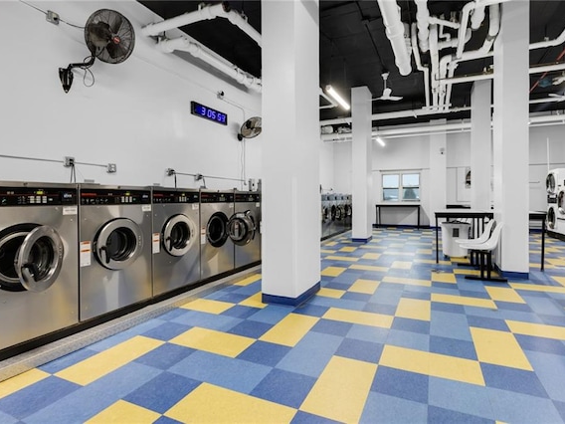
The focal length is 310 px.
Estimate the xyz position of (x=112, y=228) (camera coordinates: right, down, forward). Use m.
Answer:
(-1.68, 0.16, 3.12)

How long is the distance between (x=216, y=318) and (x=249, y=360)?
3.17ft

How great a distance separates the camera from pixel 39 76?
3.49 meters

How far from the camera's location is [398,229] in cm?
1186

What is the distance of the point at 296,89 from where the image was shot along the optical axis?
11.5 ft

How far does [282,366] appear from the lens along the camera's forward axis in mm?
2245

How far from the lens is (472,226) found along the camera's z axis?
19.3ft

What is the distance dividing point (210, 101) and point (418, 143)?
918 cm

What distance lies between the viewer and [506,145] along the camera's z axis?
14.9 ft

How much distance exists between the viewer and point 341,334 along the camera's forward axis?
9.04 feet

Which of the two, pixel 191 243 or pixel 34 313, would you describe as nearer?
pixel 34 313

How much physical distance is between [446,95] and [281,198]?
6.91 metres

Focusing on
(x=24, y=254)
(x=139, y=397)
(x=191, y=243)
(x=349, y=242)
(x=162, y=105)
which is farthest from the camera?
(x=349, y=242)

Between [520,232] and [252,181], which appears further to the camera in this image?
[252,181]

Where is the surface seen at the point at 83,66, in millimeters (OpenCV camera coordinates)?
(-2357, -1726, 3740)

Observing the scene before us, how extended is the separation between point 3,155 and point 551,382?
16.5ft

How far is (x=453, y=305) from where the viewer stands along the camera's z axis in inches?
137

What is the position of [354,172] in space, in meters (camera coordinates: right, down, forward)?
(1.99, -1.08, 8.47)

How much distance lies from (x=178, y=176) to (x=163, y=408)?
164 inches

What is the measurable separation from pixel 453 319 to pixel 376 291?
1101 millimetres

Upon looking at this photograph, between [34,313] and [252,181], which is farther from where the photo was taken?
[252,181]

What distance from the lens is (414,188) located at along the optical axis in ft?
41.3

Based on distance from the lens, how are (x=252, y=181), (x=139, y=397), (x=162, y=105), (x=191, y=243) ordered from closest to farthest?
(x=139, y=397) → (x=191, y=243) → (x=162, y=105) → (x=252, y=181)
